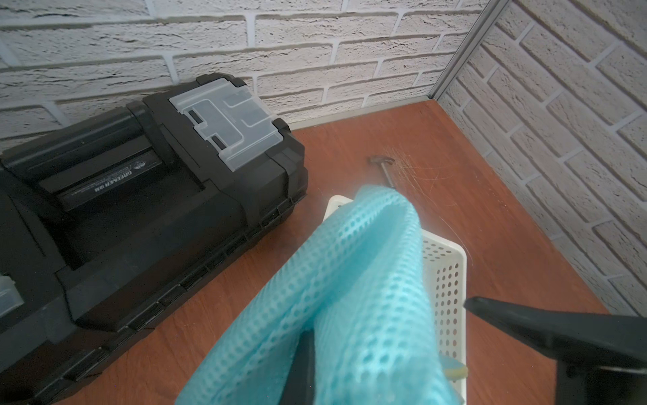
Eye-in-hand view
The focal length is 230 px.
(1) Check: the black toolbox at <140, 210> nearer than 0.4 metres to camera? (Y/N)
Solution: Y
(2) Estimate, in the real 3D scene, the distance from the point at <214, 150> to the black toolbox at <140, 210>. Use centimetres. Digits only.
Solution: 9.8
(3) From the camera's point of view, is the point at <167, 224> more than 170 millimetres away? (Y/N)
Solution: Y
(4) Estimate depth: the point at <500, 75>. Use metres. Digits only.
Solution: 0.583
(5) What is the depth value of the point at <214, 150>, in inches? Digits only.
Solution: 10.6
